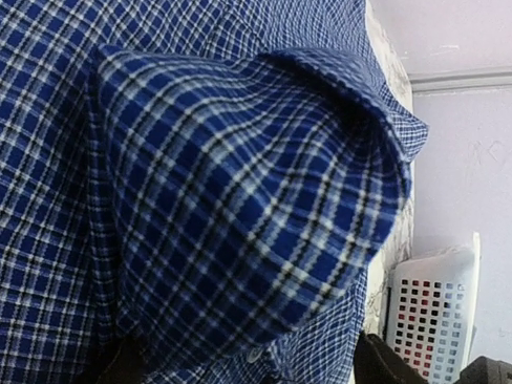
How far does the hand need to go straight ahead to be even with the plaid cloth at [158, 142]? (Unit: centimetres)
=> 0.7 centimetres
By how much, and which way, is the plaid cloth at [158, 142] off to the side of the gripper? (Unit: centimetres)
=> left by 1.9 centimetres
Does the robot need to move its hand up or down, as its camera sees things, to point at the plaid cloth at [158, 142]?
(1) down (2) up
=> (2)
